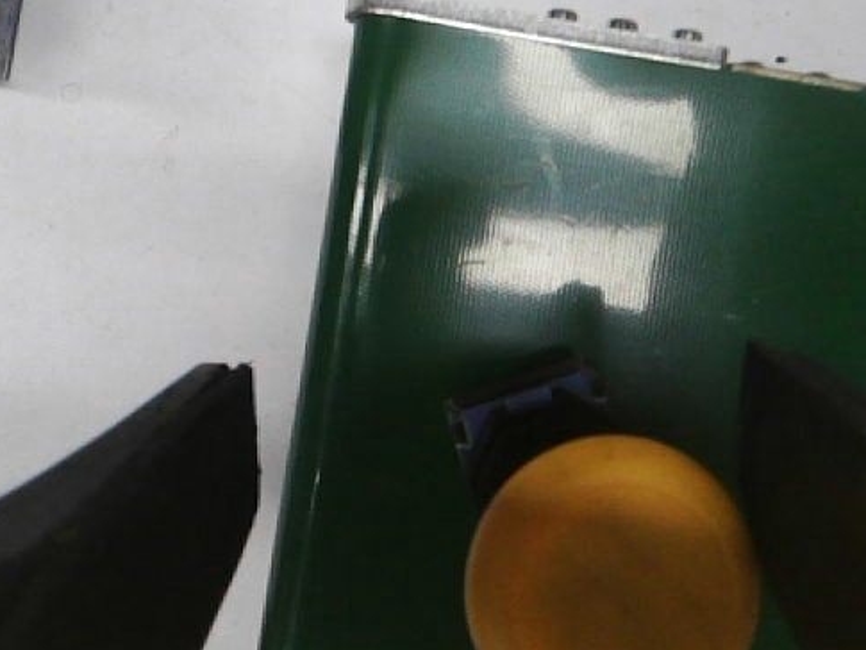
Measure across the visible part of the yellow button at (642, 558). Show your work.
True span ≈ 3.6 cm
Endpoints: (470, 558), (752, 558)
Span in the image = 752 − 470 = 282 px
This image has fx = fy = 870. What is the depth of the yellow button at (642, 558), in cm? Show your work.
Distance from the camera = focal length × true span ÷ span in the image = 870 × 3.6 ÷ 282 = 11.1 cm
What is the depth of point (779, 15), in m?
0.261
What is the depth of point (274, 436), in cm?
24.8
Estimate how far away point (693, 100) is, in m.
0.188
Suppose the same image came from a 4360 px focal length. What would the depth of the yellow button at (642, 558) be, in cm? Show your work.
Distance from the camera = focal length × true span ÷ span in the image = 4360 × 3.6 ÷ 282 = 55.7 cm
